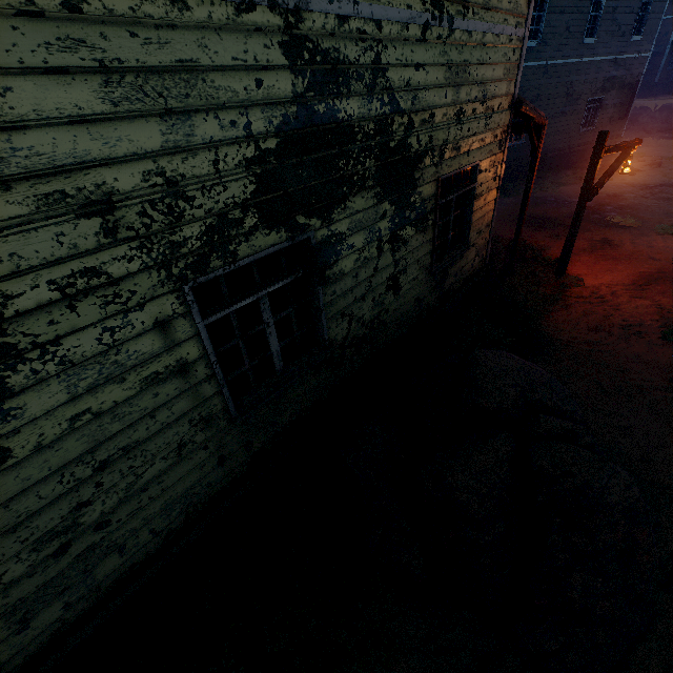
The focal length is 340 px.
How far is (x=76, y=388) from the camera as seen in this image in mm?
2236

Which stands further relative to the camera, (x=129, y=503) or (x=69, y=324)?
(x=129, y=503)

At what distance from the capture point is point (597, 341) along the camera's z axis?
6.77 meters

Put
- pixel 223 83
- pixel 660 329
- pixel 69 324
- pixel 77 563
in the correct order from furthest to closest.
pixel 660 329, pixel 77 563, pixel 223 83, pixel 69 324

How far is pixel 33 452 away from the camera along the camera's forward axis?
2.17 m

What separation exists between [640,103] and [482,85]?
104 feet

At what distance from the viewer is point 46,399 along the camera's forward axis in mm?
2133

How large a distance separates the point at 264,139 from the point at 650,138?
3283 cm

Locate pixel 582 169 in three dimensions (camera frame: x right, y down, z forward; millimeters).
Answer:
(13898, -9434, 19047)

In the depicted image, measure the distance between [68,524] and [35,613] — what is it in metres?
0.73

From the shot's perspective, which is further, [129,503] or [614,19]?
[614,19]

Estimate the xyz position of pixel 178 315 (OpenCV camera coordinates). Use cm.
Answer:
(-122, -16, 260)

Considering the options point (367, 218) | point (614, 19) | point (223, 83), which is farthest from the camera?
point (614, 19)

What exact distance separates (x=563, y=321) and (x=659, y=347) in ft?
5.40

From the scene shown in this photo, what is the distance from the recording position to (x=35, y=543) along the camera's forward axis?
7.79 ft

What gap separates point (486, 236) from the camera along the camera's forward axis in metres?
7.21

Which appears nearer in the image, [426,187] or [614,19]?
[426,187]

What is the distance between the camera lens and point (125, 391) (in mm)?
2490

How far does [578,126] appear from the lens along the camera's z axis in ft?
61.5

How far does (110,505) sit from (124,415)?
31.3 inches

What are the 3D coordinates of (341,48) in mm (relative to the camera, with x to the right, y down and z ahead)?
(41, -2506, 2932)

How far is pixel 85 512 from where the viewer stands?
8.44 ft

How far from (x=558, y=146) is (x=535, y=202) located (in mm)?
7064
